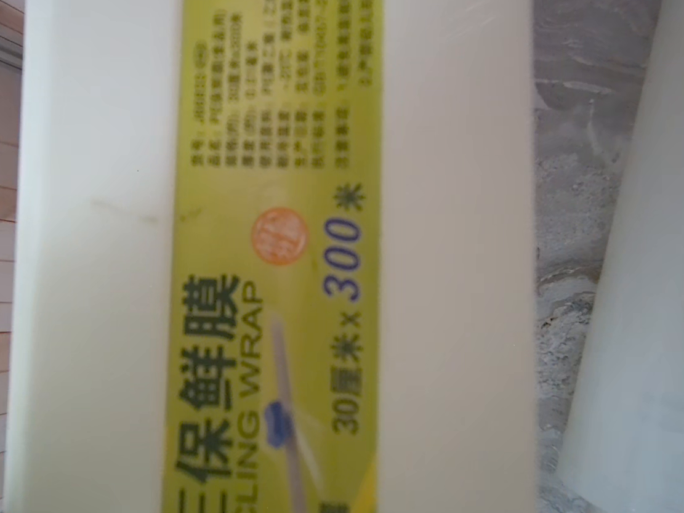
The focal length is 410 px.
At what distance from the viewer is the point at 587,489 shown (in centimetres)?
24.8

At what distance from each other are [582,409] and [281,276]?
24.9 centimetres

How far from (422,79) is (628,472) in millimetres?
234

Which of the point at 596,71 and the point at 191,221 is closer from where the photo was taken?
the point at 191,221

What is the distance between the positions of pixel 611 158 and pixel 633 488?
0.164m

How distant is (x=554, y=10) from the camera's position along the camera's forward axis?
31.0cm

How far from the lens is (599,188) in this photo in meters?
0.292

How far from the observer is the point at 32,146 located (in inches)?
2.17

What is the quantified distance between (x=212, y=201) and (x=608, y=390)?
24.5 cm

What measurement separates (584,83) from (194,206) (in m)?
0.300

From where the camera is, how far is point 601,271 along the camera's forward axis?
0.280 m

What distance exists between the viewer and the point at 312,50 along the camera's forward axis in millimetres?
65

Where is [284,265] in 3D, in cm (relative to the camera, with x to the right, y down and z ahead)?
(-0.9, 0.1, 6.2)

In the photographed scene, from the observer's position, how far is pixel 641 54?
0.290 m

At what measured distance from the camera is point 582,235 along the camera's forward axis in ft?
0.963

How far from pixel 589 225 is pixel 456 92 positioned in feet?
0.833

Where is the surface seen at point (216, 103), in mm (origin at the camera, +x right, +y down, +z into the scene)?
(-19, -22, 62)

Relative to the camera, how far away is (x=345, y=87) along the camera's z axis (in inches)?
2.59

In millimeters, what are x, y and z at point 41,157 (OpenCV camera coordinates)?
(-46, -15, 55)

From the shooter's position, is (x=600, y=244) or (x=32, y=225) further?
(x=600, y=244)

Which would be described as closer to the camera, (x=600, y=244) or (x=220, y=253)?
(x=220, y=253)
